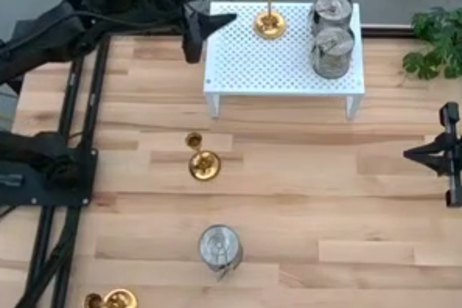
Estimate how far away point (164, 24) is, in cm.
76.8
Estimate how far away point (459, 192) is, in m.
0.83
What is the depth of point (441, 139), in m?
0.86
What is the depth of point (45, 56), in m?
0.70
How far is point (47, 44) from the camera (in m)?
0.69
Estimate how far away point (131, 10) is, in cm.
73.7
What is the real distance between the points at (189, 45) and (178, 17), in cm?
6.2
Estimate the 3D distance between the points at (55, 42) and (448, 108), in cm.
64.2
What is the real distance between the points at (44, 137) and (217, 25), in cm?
39.7
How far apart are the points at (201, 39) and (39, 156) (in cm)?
39.1
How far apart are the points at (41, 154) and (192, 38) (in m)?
0.38
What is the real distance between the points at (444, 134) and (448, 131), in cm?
3.0
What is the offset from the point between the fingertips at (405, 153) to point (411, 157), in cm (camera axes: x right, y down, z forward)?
0.9, 0.7, -0.9
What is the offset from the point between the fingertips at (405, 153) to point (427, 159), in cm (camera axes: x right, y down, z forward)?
3.4, 0.9, -1.5
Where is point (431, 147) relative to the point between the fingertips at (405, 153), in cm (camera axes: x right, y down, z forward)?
4.4, -1.2, -1.1
